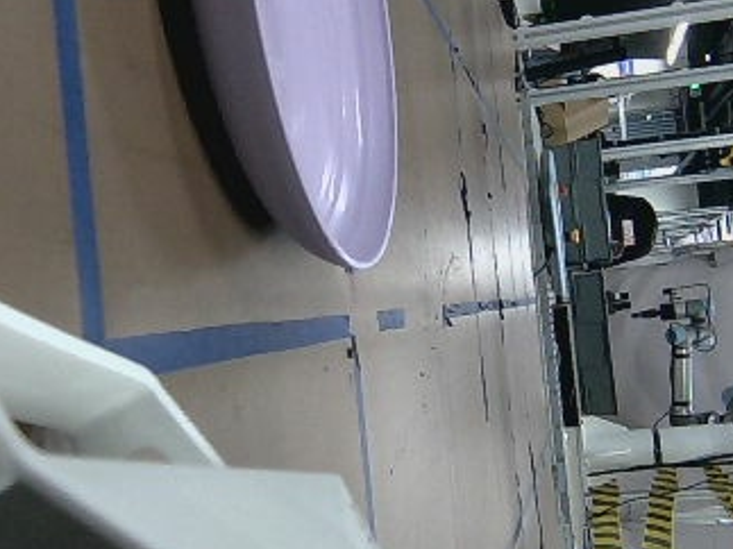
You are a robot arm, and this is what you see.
the spot at (51, 39) camera range: 216 mm
closest between the spot at (17, 212) and the spot at (239, 402): the spot at (17, 212)
the spot at (368, 409) range from camera: 473 mm
the spot at (32, 368) depth value: 167 mm
line length the spot at (368, 409) to the spot at (307, 216): 184 mm
depth at the spot at (307, 216): 307 mm
